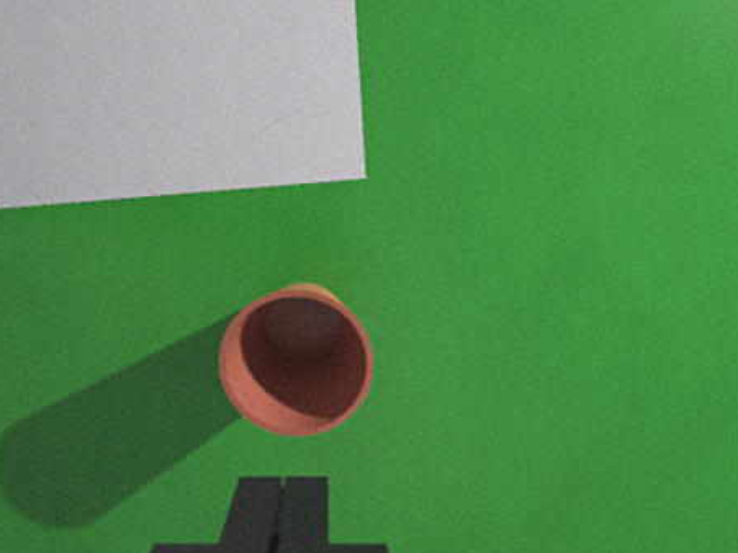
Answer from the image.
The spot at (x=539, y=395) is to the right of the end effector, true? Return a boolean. true
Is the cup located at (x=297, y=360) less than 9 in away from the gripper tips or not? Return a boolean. true
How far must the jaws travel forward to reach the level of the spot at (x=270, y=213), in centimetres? Estimated 18.1 cm.
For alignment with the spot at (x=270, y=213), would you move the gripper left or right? Going by the photo, left.
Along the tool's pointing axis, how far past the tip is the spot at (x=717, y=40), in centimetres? Roughly 17.7 cm ahead of the tips.
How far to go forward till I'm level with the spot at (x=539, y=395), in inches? 7.2 in along the approach axis.
